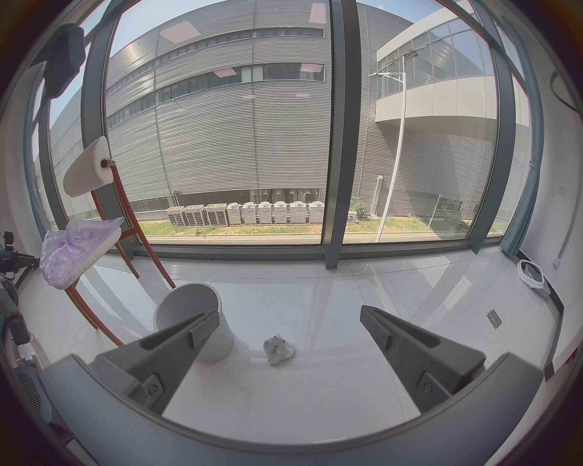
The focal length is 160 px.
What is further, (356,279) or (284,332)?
(356,279)

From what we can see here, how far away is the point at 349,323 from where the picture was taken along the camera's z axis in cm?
58.4

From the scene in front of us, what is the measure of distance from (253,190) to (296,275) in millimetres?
509

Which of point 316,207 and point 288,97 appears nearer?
point 288,97

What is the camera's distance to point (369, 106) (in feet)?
1.911

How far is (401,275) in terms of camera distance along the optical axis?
0.792 meters

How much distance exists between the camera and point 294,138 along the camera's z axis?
0.671 metres

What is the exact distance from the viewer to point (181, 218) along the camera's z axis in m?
0.885

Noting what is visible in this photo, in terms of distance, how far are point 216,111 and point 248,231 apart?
0.671 m

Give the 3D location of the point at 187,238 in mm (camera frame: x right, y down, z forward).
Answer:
(-707, 35, 964)

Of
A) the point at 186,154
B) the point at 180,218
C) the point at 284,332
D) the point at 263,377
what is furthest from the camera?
the point at 180,218

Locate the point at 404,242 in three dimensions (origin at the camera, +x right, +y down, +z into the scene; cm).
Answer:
(81.8, 6.7, 98.0)

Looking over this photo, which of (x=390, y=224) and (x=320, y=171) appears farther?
(x=390, y=224)

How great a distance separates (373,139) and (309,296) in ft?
2.767

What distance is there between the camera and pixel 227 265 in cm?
89.1

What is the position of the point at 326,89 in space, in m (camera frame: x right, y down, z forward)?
(0.164, -0.649, 0.549)

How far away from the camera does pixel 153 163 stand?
0.686 m

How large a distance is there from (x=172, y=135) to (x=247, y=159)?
442 mm

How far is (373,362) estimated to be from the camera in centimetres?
43.3

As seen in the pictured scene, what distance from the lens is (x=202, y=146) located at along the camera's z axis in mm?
667

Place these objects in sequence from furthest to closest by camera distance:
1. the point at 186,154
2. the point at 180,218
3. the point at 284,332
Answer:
the point at 180,218
the point at 186,154
the point at 284,332

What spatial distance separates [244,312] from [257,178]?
64.8cm

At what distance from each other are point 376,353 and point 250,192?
0.933 m
